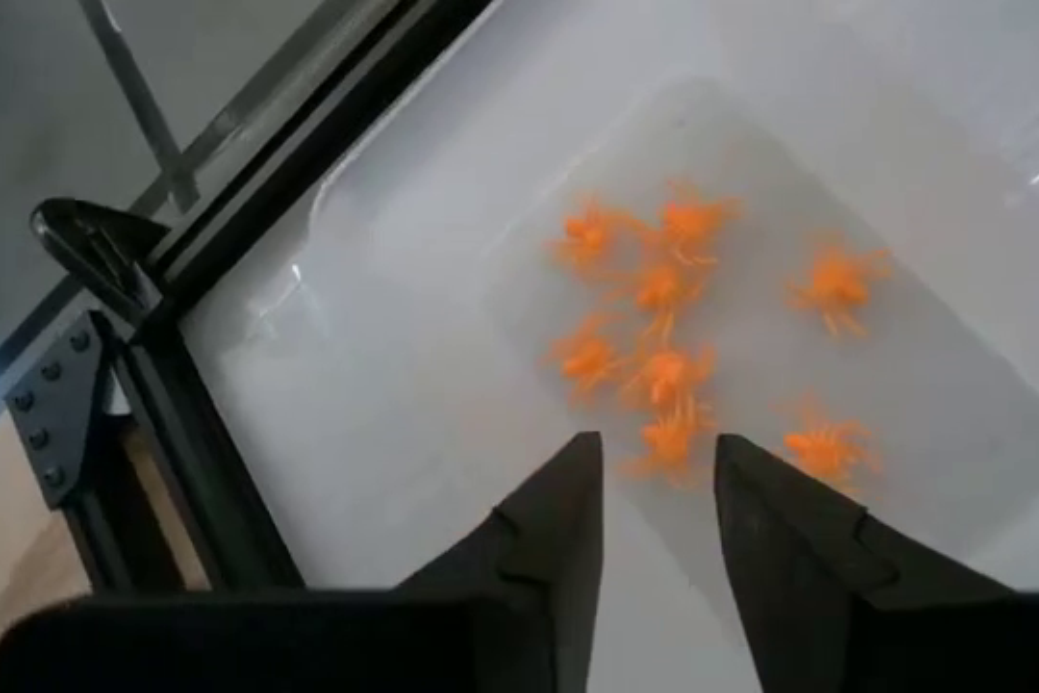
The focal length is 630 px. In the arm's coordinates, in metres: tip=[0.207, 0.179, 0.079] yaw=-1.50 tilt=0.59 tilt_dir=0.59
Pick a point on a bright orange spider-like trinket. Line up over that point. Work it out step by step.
Bright orange spider-like trinket: pixel (668, 378)
Where the gripper would land: (727, 457)
Gap right in the image ~ -0.016 m
Gap up in the image ~ 0.024 m
Image right, in the arm's axes = (cos(yaw), sin(yaw)) = (cos(-1.50), sin(-1.50)) = (0.071, -0.997)
Image up, in the arm's axes = (-sin(yaw), cos(yaw)) = (0.997, 0.071)
Move = gap right * image right + gap up * image up = -0.016 * (0.071, -0.997) + 0.024 * (0.997, 0.071) = (0.023, 0.018) m
New position = tip + move = (0.207, 0.179) + (0.023, 0.018) = (0.230, 0.197) m
Distance to move = sqrt(0.023**2 + 0.018**2) = 0.029 m
Lined up before the move (within 0.02 m)? 0.029 >= 0.02, so no
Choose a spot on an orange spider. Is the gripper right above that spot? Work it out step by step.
Orange spider: pixel (583, 353)
Where the gripper would land: (727, 457)
Gap right in the image ~ -0.045 m
Gap up in the image ~ 0.034 m
Image right, in the arm's axes = (cos(yaw), sin(yaw)) = (cos(-1.50), sin(-1.50)) = (0.071, -0.997)
Image up, in the arm's axes = (-sin(yaw), cos(yaw)) = (0.997, 0.071)
Move = gap right * image right + gap up * image up = -0.045 * (0.071, -0.997) + 0.034 * (0.997, 0.071) = (0.031, 0.047) m
New position = tip + move = (0.207, 0.179) + (0.031, 0.047) = (0.238, 0.226) m
Distance to move = sqrt(0.031**2 + 0.047**2) = 0.056 m
Lined up (within 0.02 m)? 0.056 >= 0.02, so no
